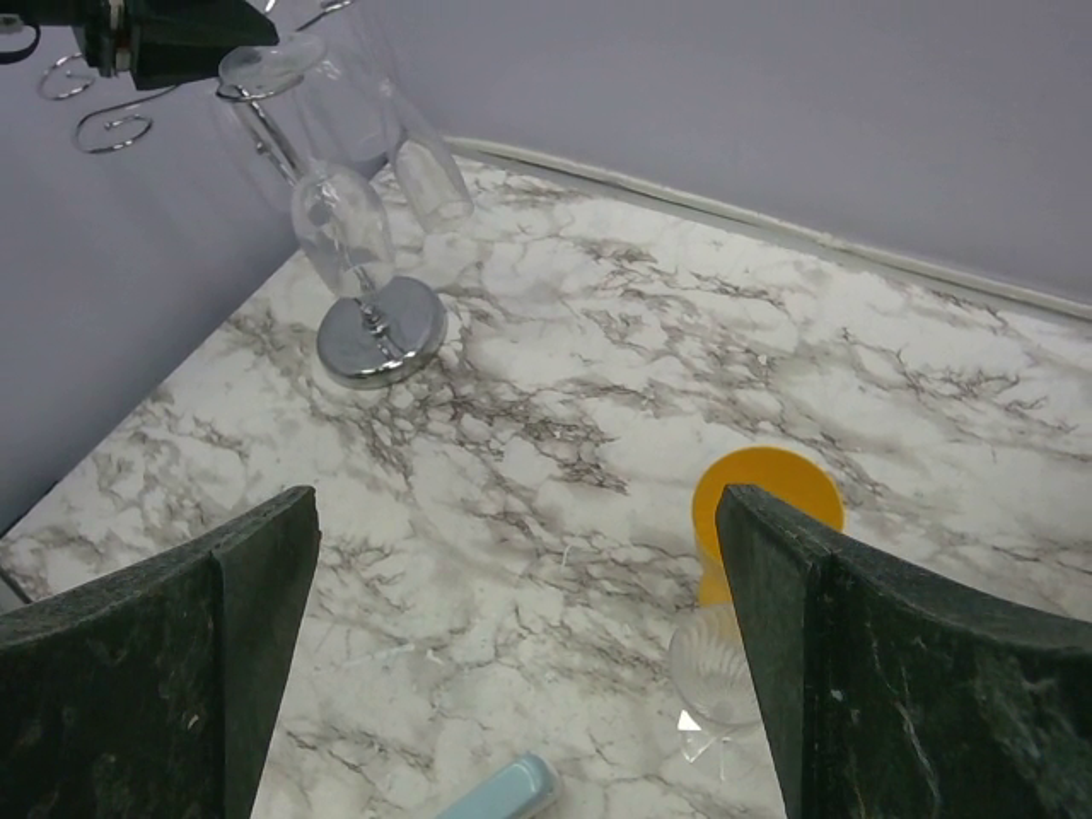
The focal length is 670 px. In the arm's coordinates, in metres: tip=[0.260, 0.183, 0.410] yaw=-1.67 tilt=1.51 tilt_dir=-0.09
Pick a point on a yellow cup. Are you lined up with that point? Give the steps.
Yellow cup: at (775, 470)
Going straight down, the gripper lands at: (646, 763)
Offset right in the image ≈ 0.101 m
Offset up in the image ≈ 0.129 m
Image right, in the arm's axes = (cos(yaw), sin(yaw)) = (cos(-1.67), sin(-1.67)) = (-0.099, -0.995)
Image up, in the arm's axes = (-sin(yaw), cos(yaw)) = (0.995, -0.099)
Move = offset right × image right + offset up × image up = 0.101 × (-0.099, -0.995) + 0.129 × (0.995, -0.099) = (0.118, -0.113) m
Target = tip + move = (0.260, 0.183) + (0.118, -0.113) = (0.378, 0.070) m
Distance to move = √(0.118² + (-0.113)²) = 0.163 m
Lined up (within 0.02 m)? 0.163 ≥ 0.02, so no
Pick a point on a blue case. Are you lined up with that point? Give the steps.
Blue case: at (521, 789)
Going straight down, the gripper lands at: (646, 763)
Offset right in the image ≈ -0.078 m
Offset up in the image ≈ -0.019 m
Image right, in the arm's axes = (cos(yaw), sin(yaw)) = (cos(-1.67), sin(-1.67)) = (-0.099, -0.995)
Image up, in the arm's axes = (-sin(yaw), cos(yaw)) = (0.995, -0.099)
Move = offset right × image right + offset up × image up = -0.078 × (-0.099, -0.995) + (-0.019) × (0.995, -0.099) = (-0.011, 0.079) m
Target = tip + move = (0.260, 0.183) + (-0.011, 0.079) = (0.249, 0.262) m
Distance to move = √((-0.011)² + 0.079²) = 0.080 m
Lined up (within 0.02 m)? 0.080 ≥ 0.02, so no
